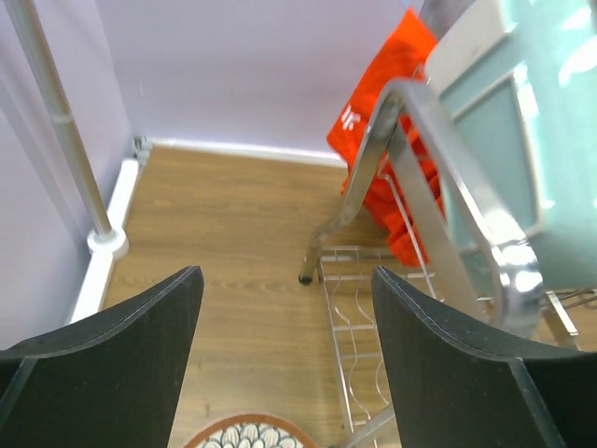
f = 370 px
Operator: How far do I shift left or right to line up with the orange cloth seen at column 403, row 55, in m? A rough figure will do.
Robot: right by 0.14 m
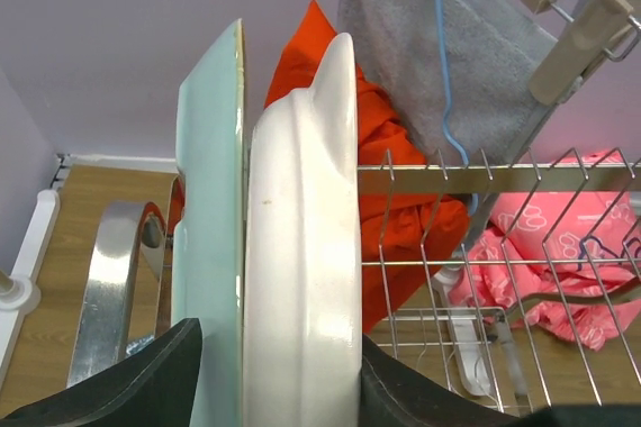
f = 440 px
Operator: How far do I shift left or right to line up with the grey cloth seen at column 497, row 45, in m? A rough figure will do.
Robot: right by 0.13 m
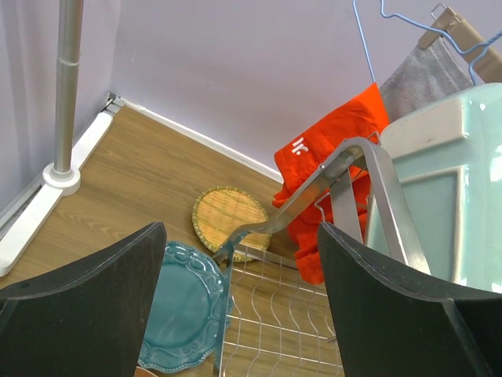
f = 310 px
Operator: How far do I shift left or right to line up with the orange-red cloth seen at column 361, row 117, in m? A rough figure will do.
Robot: right by 0.18 m
